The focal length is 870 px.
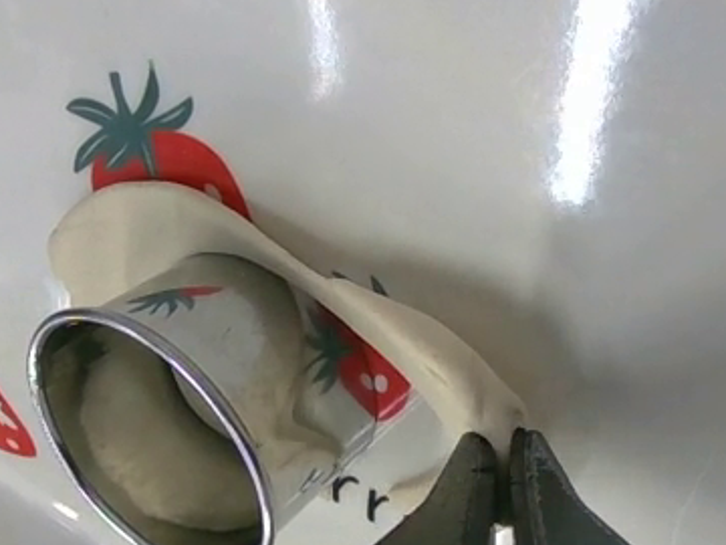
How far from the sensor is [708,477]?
0.14 meters

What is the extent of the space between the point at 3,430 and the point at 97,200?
123 mm

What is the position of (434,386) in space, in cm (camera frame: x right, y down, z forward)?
(1.3, 2.0, 15.3)

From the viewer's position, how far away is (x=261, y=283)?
6.80 inches

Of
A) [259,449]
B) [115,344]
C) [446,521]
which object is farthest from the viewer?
[115,344]

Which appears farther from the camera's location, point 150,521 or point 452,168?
point 150,521

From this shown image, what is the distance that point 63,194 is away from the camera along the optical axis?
0.695 feet

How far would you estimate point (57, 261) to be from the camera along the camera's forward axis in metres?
0.21

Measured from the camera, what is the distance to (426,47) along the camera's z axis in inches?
5.44

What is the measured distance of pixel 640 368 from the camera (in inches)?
5.41

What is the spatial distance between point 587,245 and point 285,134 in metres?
0.06

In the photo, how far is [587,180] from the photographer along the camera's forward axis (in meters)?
0.13

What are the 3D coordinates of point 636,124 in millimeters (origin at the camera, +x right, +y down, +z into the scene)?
(39, -21, 121)

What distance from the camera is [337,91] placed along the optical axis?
6.00 inches

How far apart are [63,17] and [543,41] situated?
0.340 ft

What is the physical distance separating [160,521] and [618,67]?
0.410 feet

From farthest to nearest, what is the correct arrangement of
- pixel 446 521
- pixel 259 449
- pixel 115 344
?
pixel 115 344 → pixel 259 449 → pixel 446 521

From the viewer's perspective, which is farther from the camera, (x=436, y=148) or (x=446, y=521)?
(x=436, y=148)

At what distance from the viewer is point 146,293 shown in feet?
0.55

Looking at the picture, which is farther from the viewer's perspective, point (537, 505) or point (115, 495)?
point (115, 495)

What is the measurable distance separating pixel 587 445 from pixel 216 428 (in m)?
0.08

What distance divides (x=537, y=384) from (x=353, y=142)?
0.174ft

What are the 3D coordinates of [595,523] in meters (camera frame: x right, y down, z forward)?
(0.027, 0.029, 0.095)
